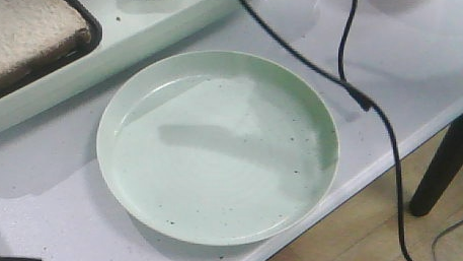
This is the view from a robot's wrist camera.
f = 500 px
Q1. Find the distance between the plate at x=217, y=142 and the camera.
A1. 39.9 cm

Q2. the plate at x=217, y=142, width
A2. 18.3 cm

